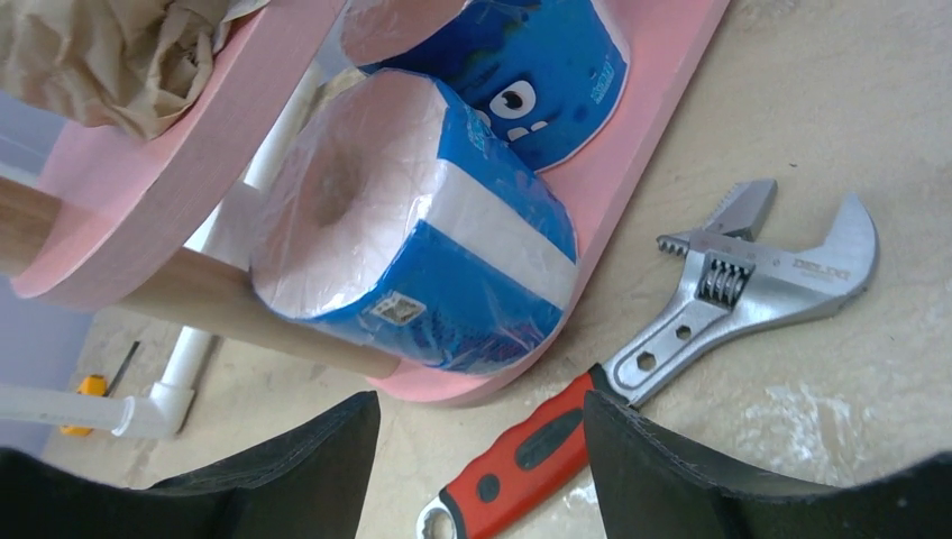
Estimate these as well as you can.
The camera sees the pink board located at 669,27 at a depth of 25.8 cm.
The left/right gap between the gripper fingers and the pink board located at 669,27 measures 10.3 cm right.
